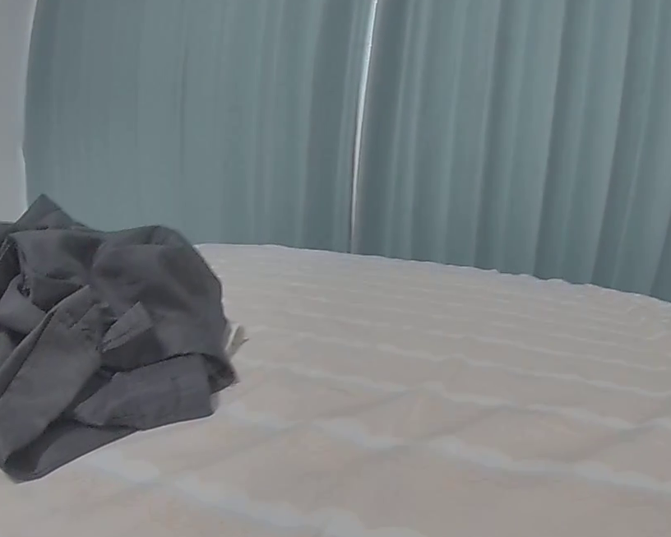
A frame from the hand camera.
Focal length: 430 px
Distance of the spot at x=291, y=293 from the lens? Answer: 24.6 inches.
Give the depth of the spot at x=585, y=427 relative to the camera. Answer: 9.1 inches.
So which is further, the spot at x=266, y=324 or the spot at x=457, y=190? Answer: The spot at x=457, y=190.
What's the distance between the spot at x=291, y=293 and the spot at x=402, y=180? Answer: 31.7 inches.
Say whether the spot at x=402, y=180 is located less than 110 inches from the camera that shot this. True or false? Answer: True.
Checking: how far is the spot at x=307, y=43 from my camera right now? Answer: 54.8 inches.
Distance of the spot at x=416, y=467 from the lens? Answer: 7.8 inches.
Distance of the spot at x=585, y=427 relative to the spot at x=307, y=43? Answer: 56.8 inches.
